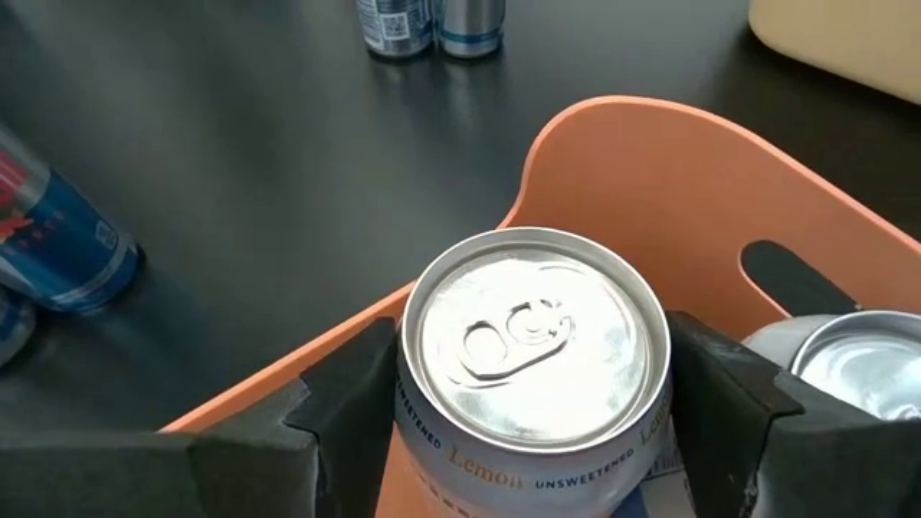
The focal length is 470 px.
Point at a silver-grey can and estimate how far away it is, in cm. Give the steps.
Position in the image: (455, 23)
Opposite edges: (436, 28), (502, 28)
Span in the image = 502 − 436 = 66 px
Physical span ≈ 4.9 cm
Depth = focal length × physical span ÷ span in the image = 470 × 4.9 ÷ 66 = 34.9 cm
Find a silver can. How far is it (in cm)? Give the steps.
Position in the image: (536, 386)
Opposite edges: (399, 371), (667, 371)
Span in the image = 667 − 399 = 268 px
Physical span ≈ 4.9 cm
Depth = focal length × physical span ÷ span in the image = 470 × 4.9 ÷ 268 = 8.6 cm
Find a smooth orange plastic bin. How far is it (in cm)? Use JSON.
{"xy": [654, 179], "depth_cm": 15.5}
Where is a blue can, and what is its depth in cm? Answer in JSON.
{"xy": [68, 256], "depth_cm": 21.9}
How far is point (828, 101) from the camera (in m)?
0.309
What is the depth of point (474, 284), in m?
0.098
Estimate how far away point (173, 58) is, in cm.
35.2
